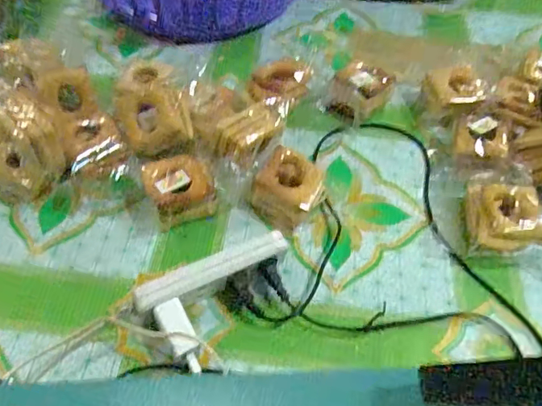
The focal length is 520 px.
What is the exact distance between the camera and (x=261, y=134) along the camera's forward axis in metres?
0.54

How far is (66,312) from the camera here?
0.46 meters

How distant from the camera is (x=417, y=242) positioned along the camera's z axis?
1.761 ft

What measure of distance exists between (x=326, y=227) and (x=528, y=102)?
278mm

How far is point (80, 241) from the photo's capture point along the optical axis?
1.693ft

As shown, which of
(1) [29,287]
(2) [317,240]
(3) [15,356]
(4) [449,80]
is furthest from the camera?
(4) [449,80]

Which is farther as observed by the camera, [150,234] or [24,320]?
[150,234]

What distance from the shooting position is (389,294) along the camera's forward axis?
499 millimetres

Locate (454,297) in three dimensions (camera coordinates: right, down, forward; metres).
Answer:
(0.175, 0.091, 0.502)

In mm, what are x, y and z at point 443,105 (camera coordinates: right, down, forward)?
(203, -116, 620)

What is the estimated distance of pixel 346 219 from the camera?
552 mm

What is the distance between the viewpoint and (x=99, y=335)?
44.9 cm

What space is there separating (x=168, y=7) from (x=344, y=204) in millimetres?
359

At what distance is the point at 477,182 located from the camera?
55.2cm

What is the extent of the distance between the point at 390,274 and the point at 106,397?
0.945 ft

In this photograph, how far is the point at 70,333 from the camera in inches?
17.66

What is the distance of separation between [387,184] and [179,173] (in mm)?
234

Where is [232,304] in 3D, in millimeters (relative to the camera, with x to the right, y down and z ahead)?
(-35, 92, 465)

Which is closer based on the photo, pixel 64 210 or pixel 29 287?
pixel 29 287

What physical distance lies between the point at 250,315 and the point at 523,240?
278 mm

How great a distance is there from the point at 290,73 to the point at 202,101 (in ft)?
0.40

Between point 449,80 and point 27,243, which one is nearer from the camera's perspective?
point 27,243

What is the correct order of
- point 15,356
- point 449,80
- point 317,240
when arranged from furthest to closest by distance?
1. point 449,80
2. point 317,240
3. point 15,356
